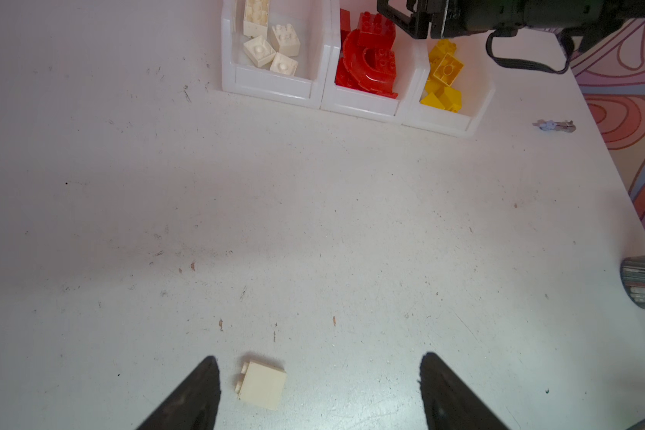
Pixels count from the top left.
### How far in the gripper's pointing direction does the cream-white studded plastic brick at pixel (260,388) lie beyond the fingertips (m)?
0.090

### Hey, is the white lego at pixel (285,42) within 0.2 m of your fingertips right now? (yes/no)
No.

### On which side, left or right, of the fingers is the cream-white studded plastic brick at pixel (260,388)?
left

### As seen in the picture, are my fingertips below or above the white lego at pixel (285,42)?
Below.

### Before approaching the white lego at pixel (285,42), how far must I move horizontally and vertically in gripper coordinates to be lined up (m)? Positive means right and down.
(-0.042, -0.139)

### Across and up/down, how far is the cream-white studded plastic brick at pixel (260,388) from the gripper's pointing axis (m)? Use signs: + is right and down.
(-0.053, 0.151)

